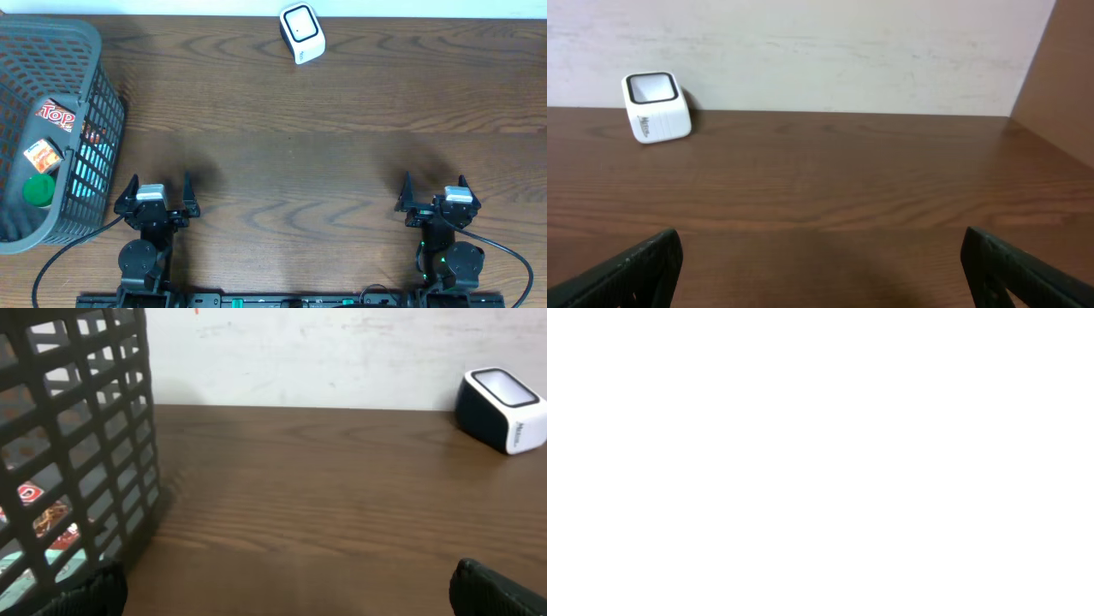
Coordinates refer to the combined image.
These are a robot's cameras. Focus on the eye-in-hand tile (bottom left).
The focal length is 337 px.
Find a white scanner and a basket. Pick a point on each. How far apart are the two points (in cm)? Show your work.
White scanner: pixel (504, 410), depth ≈ 44.6 cm
Basket: pixel (55, 436), depth ≈ 18.6 cm
Difference across the image ≈ 42.6 cm
Depth difference = 44.6 - 18.6 = 26.0 cm
Distance = sqrt(difference across the image^2 + depth difference^2) = sqrt(42.6^2 + 26.0^2) = 49.9 cm
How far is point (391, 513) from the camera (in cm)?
36.7
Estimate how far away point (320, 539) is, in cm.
33.3
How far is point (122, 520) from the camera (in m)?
0.275
